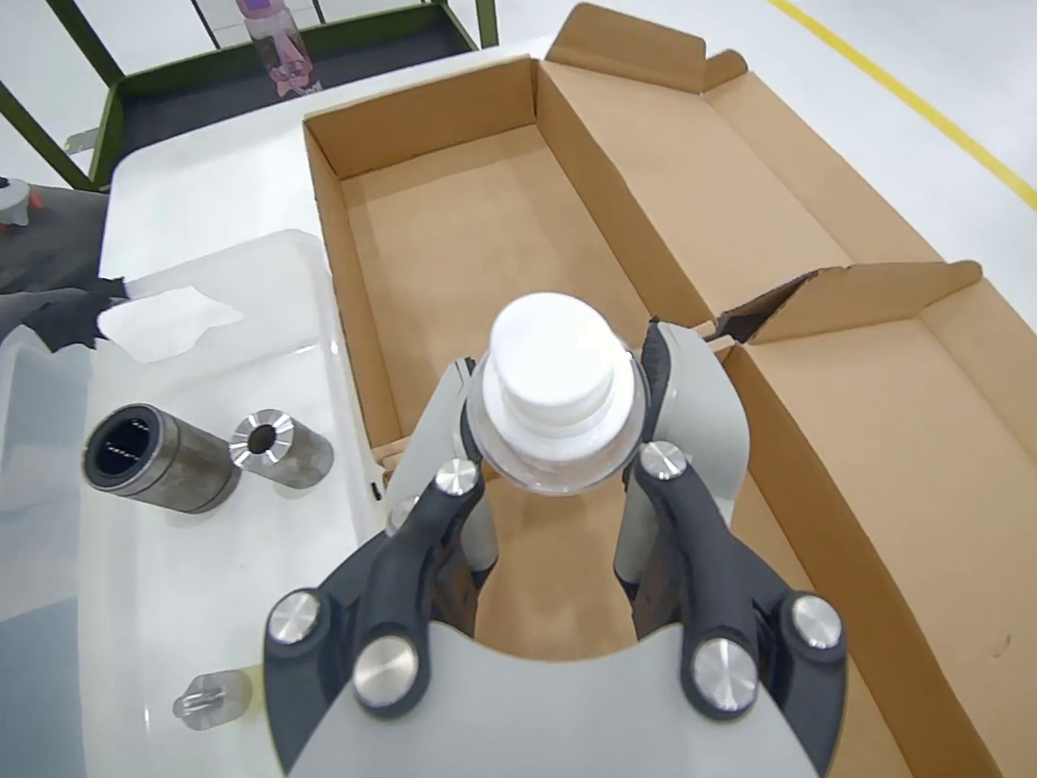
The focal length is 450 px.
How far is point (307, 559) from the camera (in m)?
0.278
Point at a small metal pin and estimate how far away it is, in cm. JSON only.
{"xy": [210, 698], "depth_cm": 20.4}
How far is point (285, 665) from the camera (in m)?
0.063
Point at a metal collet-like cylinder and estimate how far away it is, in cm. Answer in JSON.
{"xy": [279, 449], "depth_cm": 25.9}
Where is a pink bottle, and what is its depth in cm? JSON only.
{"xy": [272, 33], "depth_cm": 67.3}
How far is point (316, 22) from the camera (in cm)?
155.0
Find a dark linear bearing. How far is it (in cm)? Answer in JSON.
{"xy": [158, 452], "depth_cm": 23.8}
